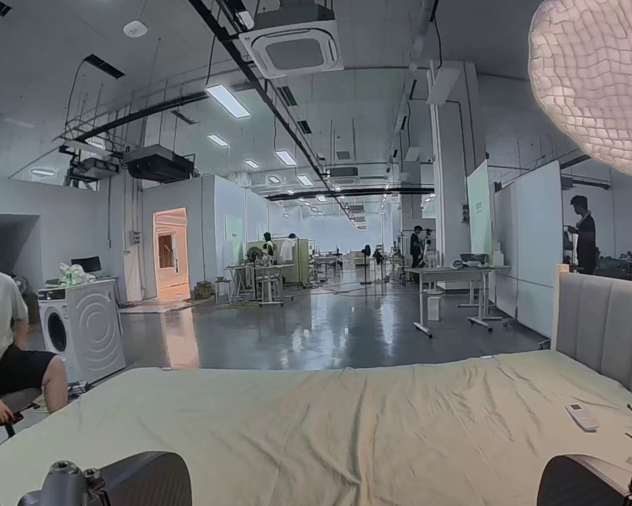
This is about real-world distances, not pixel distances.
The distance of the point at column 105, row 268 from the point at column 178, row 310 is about 2.55 m.
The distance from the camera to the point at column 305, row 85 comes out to 6.89 m.
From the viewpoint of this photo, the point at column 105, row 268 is 6.59 m away.
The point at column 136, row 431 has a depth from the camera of 0.74 m.
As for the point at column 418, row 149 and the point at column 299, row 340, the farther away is the point at column 418, row 149.
